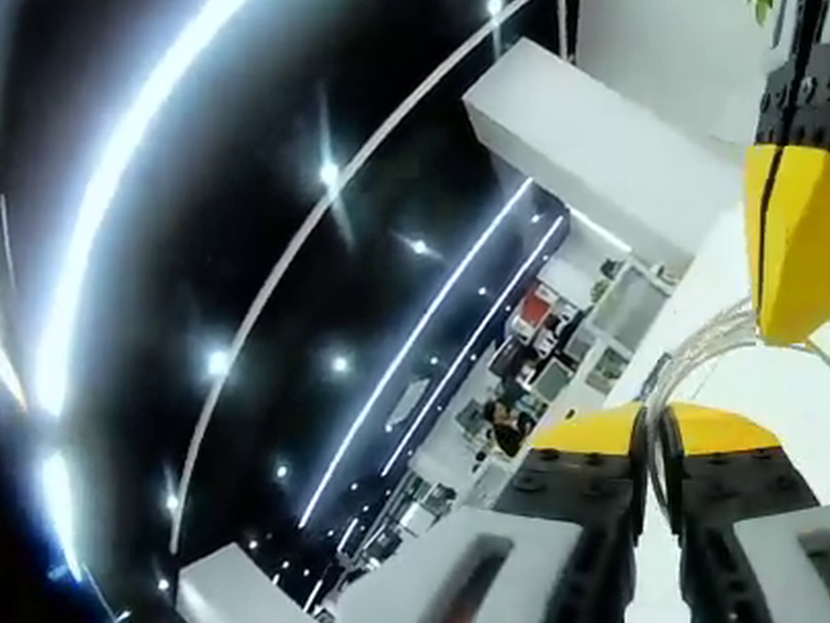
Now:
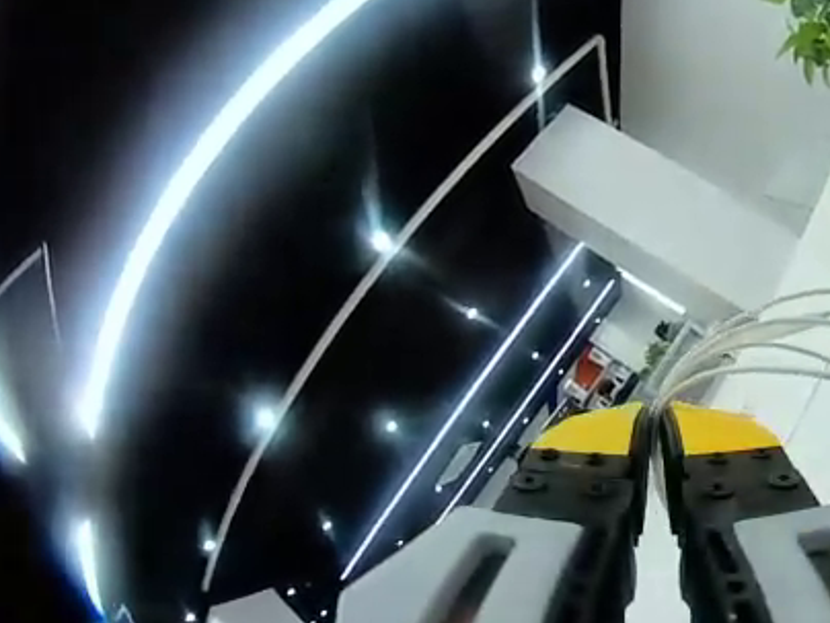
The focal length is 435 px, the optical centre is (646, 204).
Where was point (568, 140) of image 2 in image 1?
[521, 74]
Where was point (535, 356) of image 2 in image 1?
[482, 292]
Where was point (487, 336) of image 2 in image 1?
[435, 270]
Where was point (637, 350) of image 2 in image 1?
[583, 288]
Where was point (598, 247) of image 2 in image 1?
[548, 184]
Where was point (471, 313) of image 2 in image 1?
[418, 247]
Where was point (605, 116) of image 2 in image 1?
[560, 51]
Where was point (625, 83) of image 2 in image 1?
[583, 19]
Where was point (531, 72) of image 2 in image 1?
[487, 3]
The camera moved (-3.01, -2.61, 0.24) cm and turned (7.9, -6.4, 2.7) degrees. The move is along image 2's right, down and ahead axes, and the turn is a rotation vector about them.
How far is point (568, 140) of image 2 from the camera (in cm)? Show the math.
Same point in image 1: (521, 74)
Lens distortion: small
Corrected for the turn = (521, 74) rotated by (-7.9, 6.4, -2.7) degrees = (571, 144)
Shift in y = 144 - 140 = 4 px, too small to triangulate
Depth by eye: about 331.6 cm
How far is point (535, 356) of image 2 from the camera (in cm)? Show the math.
Same point in image 1: (482, 292)
Lens distortion: too large to triangulate
Depth by eye: about 498.5 cm
